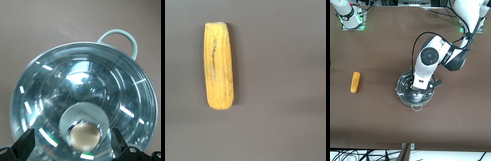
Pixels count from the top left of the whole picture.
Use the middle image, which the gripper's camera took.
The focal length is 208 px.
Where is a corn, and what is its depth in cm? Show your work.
Location: (218, 66)
Opposite edges: (215, 22), (221, 109)
Span in the image = √((221 - 215)² + (109 - 22)²) = 87 px
True span ≈ 15.2 cm
Depth = focal length × true span / span in the image = 208 × 15.2 / 87 = 36.3 cm
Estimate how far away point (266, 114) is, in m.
0.437
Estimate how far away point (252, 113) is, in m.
0.435
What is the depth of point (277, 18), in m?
0.368
